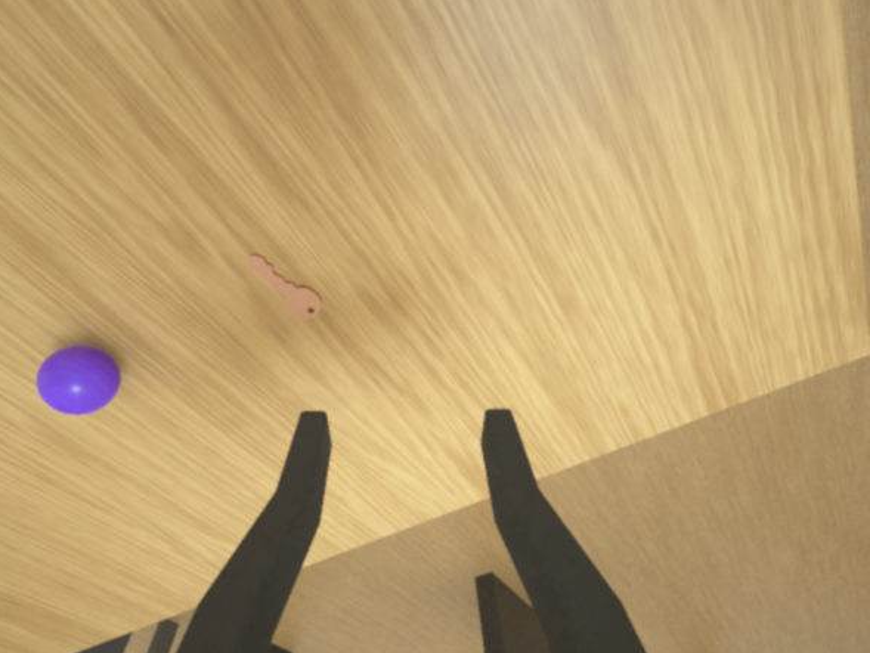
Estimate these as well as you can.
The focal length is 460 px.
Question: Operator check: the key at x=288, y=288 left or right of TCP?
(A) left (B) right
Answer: A

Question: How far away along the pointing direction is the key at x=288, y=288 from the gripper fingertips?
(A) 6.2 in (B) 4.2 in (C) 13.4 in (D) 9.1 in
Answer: B

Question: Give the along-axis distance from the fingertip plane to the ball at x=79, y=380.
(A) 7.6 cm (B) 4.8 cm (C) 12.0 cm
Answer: A

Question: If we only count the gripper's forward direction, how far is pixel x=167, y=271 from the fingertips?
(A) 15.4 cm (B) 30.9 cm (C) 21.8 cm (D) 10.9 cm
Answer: D

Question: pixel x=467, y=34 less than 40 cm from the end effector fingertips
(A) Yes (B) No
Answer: A

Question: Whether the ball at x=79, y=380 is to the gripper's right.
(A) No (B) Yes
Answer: A

